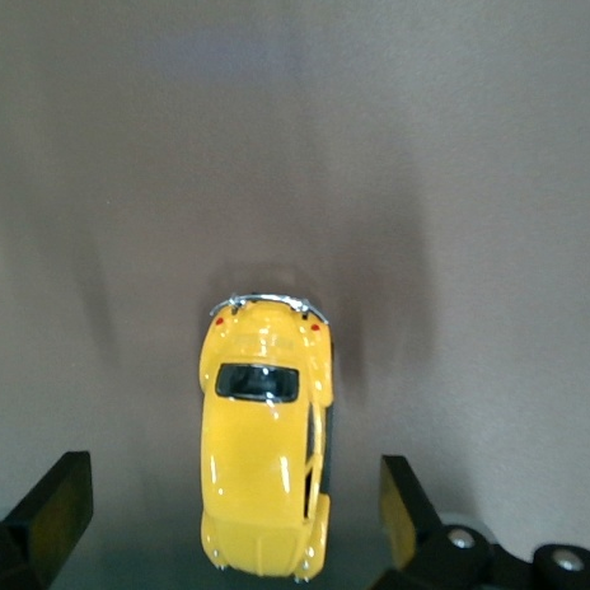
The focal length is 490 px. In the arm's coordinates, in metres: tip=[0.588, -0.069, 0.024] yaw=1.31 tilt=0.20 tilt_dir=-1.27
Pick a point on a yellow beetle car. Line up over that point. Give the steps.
Yellow beetle car: at (266, 439)
Where the gripper would land: (240, 465)
Error right in the image ≈ 0.010 m
Error up in the image ≈ 0.015 m
Image right, in the arm's axes = (cos(yaw), sin(yaw)) = (cos(1.31), sin(1.31)) = (0.258, 0.966)
Image up, in the arm's axes = (-sin(yaw), cos(yaw)) = (-0.966, 0.258)
Move = error right × image right + error up × image up = 0.010 × (0.258, 0.966) + 0.015 × (-0.966, 0.258) = (-0.012, 0.014) m
New position = tip + move = (0.588, -0.069) + (-0.012, 0.014) = (0.576, -0.055) m
Distance to move = √((-0.012)² + 0.014²) = 0.018 m
Already lined up (within 0.02 m)? 0.018 < 0.02, so yes
